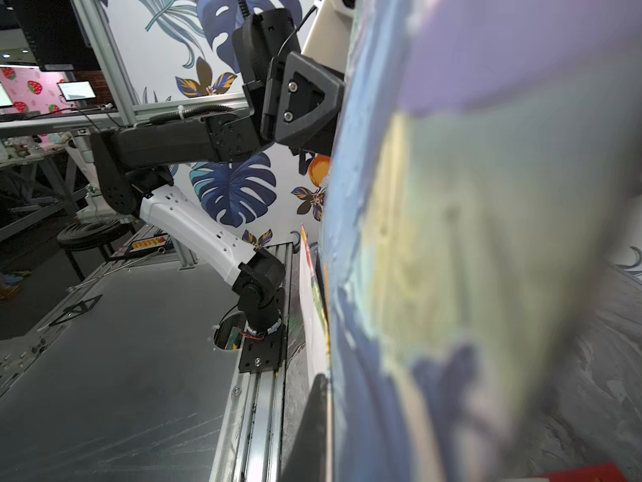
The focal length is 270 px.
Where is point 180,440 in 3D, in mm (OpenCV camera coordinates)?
(-201, 267, 403)

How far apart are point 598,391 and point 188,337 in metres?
0.699

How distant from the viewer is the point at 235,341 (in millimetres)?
538

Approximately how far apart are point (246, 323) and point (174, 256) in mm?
420

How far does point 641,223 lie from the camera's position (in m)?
0.547

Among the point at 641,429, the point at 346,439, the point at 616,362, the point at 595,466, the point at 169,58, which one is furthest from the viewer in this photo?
the point at 169,58

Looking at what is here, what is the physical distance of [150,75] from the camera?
0.601 metres

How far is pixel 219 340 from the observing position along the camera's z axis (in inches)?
21.53

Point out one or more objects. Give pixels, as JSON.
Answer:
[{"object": "bag", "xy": [460, 251]}]

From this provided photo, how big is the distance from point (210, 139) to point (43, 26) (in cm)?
61.6

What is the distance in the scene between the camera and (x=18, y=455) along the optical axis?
0.416 m

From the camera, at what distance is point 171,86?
0.613 m

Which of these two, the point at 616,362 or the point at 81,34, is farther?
the point at 81,34

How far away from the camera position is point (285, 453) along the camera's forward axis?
14.70 inches

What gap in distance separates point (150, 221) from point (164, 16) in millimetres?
411

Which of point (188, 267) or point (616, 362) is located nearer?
point (616, 362)

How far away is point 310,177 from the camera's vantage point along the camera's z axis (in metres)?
0.744

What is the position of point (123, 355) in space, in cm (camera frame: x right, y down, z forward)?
(-38.3, 20.8, 54.7)
